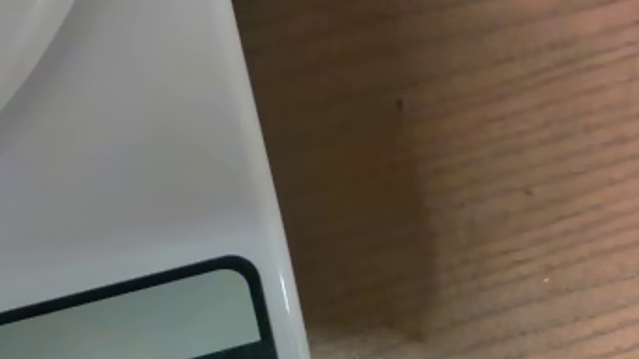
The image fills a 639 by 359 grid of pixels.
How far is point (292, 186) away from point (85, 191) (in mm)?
42

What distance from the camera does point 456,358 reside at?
126mm

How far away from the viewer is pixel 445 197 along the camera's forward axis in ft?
0.41

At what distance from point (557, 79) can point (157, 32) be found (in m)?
0.08

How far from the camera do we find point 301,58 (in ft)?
0.39

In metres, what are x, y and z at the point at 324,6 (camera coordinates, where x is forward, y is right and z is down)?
(0.119, 0.000, -0.032)

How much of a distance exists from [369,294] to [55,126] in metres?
0.07

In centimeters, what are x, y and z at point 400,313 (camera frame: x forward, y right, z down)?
(12.3, 1.6, 2.7)

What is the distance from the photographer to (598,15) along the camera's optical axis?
0.435 feet

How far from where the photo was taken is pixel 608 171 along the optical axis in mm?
134

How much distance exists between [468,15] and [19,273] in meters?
0.10

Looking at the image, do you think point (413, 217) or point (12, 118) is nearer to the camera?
point (12, 118)

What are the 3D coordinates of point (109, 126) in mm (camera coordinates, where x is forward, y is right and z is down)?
(87, -31, -8)

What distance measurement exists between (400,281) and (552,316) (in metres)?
0.03

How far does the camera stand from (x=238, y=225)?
9.3cm

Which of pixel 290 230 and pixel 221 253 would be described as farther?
pixel 290 230

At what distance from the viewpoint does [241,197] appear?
0.306 feet

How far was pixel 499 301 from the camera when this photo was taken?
12.8 centimetres

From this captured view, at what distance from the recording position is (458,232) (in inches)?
4.95

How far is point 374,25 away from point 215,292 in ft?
0.20
